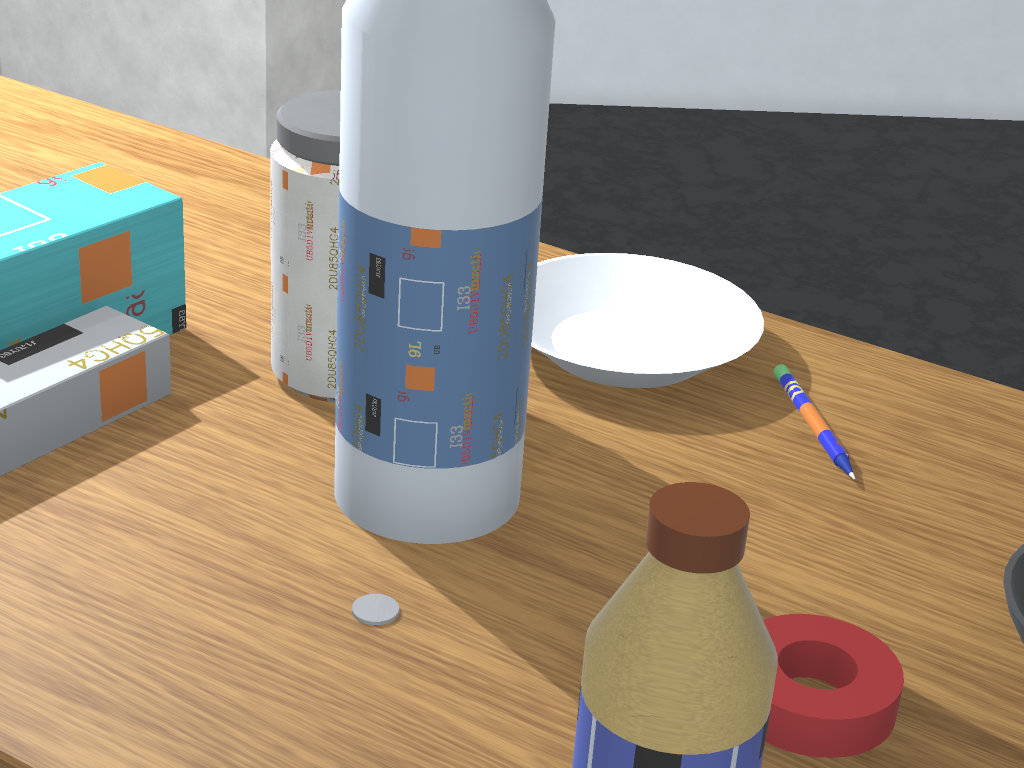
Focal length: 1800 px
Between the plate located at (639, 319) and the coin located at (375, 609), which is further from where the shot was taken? The plate.
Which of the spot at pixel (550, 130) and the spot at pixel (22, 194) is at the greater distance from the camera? The spot at pixel (550, 130).
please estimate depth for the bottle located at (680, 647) 21.1 inches.
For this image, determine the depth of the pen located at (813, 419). 36.4 inches.
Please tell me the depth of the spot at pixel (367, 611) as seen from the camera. 30.1 inches.
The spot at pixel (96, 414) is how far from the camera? 34.7 inches.
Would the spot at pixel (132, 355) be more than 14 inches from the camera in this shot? Yes.
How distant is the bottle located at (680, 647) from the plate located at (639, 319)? 19.6 inches.
